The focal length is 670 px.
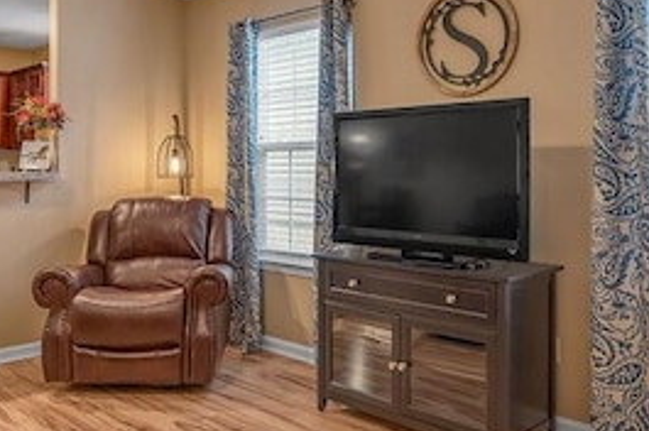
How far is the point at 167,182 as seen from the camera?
507cm

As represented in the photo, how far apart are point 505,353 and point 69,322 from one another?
2319 millimetres

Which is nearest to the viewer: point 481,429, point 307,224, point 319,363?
point 481,429

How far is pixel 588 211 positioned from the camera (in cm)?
311

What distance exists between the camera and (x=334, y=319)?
11.3 feet

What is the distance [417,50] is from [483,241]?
4.09ft

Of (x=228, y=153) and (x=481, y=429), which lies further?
(x=228, y=153)

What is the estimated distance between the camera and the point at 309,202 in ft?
14.6

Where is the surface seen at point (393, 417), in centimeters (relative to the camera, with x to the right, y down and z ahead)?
(31, 95, 316)

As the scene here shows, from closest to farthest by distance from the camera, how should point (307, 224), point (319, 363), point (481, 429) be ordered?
point (481, 429), point (319, 363), point (307, 224)

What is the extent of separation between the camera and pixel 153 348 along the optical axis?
3.63 m

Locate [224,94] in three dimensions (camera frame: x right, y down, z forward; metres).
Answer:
(-0.75, -0.89, 4.82)

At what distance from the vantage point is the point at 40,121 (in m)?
4.23

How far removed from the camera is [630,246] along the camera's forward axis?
284 cm

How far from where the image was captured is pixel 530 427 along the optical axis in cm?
301

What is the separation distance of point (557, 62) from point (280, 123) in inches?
77.6

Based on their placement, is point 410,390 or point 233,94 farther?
point 233,94

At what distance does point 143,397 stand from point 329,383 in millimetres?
1036

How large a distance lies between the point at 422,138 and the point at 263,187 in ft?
5.70

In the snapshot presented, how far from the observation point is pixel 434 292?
3001mm

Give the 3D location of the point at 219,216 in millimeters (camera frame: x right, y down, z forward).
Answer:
(-702, 8, 4327)

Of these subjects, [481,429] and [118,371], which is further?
[118,371]

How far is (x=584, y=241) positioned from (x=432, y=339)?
2.74 ft
